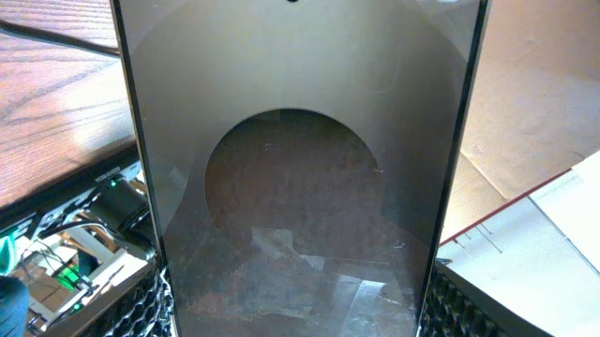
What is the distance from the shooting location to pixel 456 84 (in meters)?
0.071

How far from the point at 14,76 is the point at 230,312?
23.4 cm

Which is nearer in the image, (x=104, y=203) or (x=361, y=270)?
(x=361, y=270)

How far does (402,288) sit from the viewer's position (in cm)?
9.3

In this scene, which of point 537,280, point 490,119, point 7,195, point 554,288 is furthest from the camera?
point 537,280

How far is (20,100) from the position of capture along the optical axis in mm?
230

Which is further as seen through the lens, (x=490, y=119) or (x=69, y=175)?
(x=490, y=119)

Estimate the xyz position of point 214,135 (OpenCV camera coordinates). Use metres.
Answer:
(-0.023, -0.009, 0.079)

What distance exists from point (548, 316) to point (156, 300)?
314.4cm

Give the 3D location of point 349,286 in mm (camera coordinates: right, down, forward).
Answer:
(15, 36, 94)

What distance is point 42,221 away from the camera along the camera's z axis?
37.2cm

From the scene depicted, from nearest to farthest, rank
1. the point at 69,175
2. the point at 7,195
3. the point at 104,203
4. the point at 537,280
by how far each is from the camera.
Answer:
the point at 7,195 → the point at 69,175 → the point at 104,203 → the point at 537,280

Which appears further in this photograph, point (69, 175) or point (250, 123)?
point (69, 175)

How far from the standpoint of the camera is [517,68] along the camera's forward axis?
0.725m

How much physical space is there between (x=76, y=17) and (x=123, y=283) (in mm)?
224

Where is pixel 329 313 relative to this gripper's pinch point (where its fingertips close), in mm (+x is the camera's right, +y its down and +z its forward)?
(10, 13, 3)

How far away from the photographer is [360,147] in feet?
0.256

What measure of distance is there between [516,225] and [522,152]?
283.6 cm

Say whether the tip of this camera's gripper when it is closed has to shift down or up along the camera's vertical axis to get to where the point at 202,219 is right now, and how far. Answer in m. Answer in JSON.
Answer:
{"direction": "up", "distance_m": 0.019}

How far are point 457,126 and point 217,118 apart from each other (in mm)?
60

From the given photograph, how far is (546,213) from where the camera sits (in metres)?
2.637

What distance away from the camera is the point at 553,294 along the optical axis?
2.343 metres

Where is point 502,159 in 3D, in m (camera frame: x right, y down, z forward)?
(0.545, -0.026, 0.819)

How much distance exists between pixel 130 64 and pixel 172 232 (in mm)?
48

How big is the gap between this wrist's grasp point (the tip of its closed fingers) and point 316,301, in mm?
10

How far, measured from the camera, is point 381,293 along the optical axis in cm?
9.4

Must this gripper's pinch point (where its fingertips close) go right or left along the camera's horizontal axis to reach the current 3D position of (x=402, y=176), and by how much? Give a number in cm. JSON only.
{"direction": "right", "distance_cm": 2.8}
